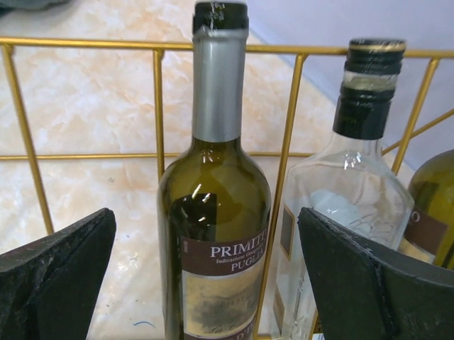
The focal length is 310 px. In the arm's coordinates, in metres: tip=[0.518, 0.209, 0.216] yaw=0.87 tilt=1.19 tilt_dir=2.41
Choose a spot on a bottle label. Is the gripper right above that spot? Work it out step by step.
Bottle label: pixel (222, 265)
Going straight down, the gripper lands at: (203, 222)
Offset right in the picture ≈ 0.012 m
Offset up in the picture ≈ -0.022 m
Picture right, in the arm's axes = (cos(yaw), sin(yaw)) = (cos(0.87), sin(0.87)) = (0.645, 0.764)
Picture up, in the arm's axes = (-sin(yaw), cos(yaw)) = (-0.764, 0.645)
Move = offset right × picture right + offset up × picture up = 0.012 × (0.645, 0.764) + (-0.022) × (-0.764, 0.645) = (0.025, -0.005) m
Goal = tip + move = (0.518, 0.209) + (0.025, -0.005) = (0.543, 0.204) m
Distance to move = √(0.025² + (-0.005)²) = 0.025 m
Lined up (within 0.02 m)? 0.025 ≥ 0.02, so no
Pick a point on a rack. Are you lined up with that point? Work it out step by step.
Rack: pixel (7, 42)
Going straight down, the gripper lands at: (203, 222)
Offset right in the picture ≈ -0.113 m
Offset up in the picture ≈ 0.094 m
Picture right, in the arm's axes = (cos(yaw), sin(yaw)) = (cos(0.87), sin(0.87)) = (0.645, 0.764)
Picture up, in the arm's axes = (-sin(yaw), cos(yaw)) = (-0.764, 0.645)
Move = offset right × picture right + offset up × picture up = -0.113 × (0.645, 0.764) + 0.094 × (-0.764, 0.645) = (-0.145, -0.026) m
Goal = tip + move = (0.518, 0.209) + (-0.145, -0.026) = (0.373, 0.183) m
Distance to move = √((-0.145)² + (-0.026)²) = 0.147 m
Lined up (within 0.02 m)? 0.147 ≥ 0.02, so no
